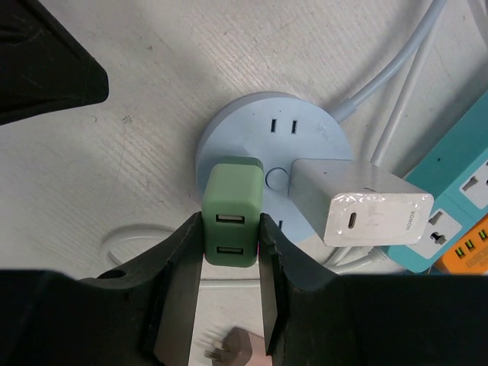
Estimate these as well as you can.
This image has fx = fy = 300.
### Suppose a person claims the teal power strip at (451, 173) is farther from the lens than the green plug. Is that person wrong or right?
right

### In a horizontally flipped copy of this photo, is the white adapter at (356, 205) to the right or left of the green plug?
left

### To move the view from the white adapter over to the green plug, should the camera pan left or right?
left

